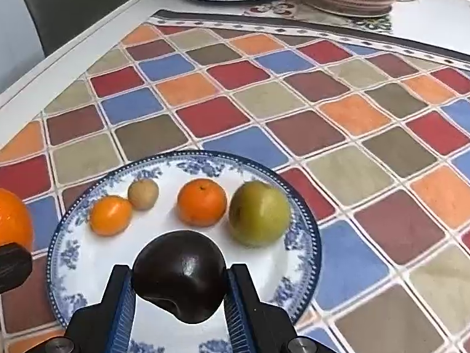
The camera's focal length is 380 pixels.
Query: Suppose you stand behind the camera facing the same way. Which shoulder, left or right, is the small orange located at (111, 215) farther from?
Result: right
Query: Cropping away the half of the image with the small orange located at (111, 215), which half would be kept, right or left?
Result: right
Query: When the wrist drifts left in the image from above the small tan fruit located at (143, 193), is it going toward or away from the green fruit located at (260, 213)?
Result: away from
Query: If the camera were centred on the small tan fruit located at (143, 193) and should pan to centre the green fruit located at (260, 213), which pan direction would be an error, left or right?
Result: left
